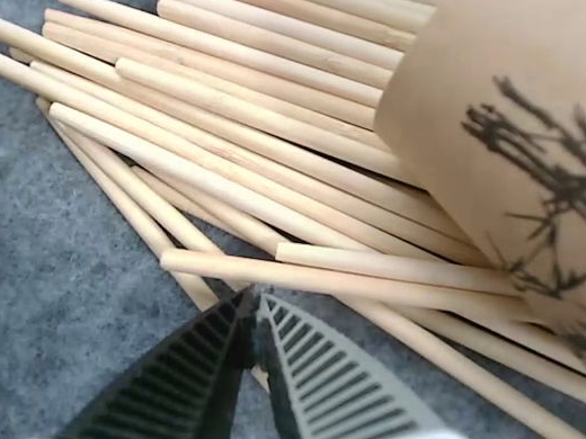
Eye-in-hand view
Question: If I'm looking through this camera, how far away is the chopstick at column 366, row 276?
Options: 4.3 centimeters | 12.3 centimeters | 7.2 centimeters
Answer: 12.3 centimeters

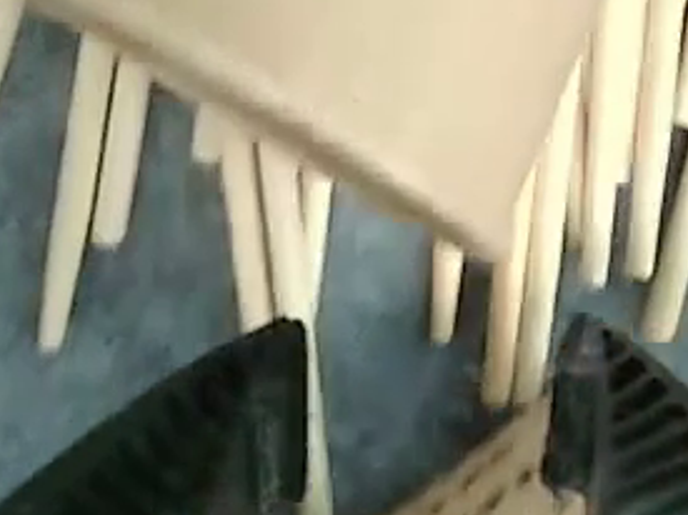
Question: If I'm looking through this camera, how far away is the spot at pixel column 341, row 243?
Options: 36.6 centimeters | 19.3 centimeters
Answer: 19.3 centimeters

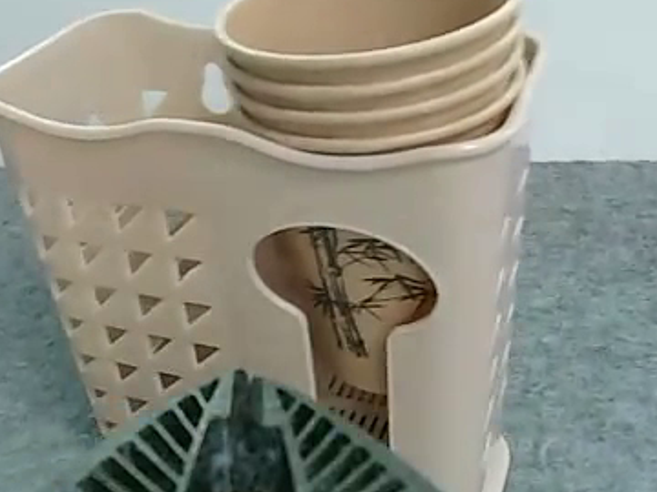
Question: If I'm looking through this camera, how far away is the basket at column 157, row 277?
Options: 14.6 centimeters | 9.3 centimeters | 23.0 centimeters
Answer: 23.0 centimeters

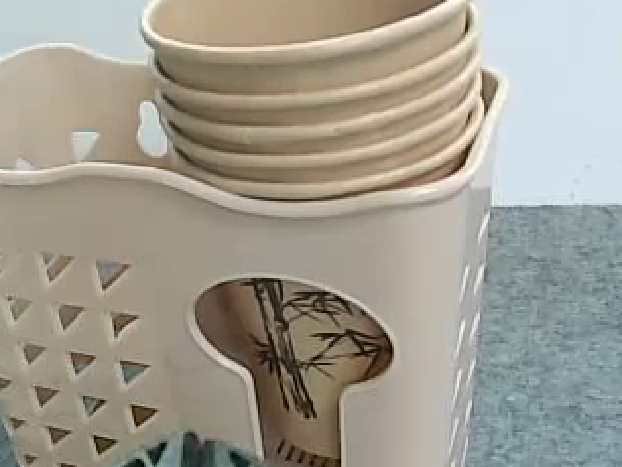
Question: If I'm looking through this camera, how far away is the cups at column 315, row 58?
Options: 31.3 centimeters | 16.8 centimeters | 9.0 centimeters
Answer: 16.8 centimeters

